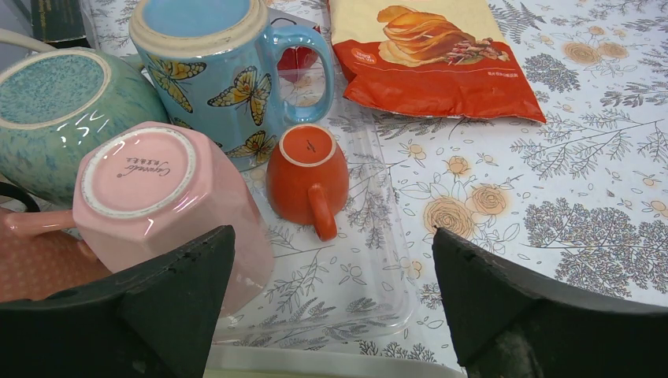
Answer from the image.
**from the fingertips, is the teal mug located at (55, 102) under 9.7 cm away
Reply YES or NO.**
NO

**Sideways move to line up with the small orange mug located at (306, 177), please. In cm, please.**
1.7 cm left

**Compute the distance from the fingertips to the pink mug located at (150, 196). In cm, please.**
7.7 cm

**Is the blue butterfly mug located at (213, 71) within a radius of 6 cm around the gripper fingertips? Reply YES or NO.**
NO

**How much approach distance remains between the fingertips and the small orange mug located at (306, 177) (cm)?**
6.8 cm

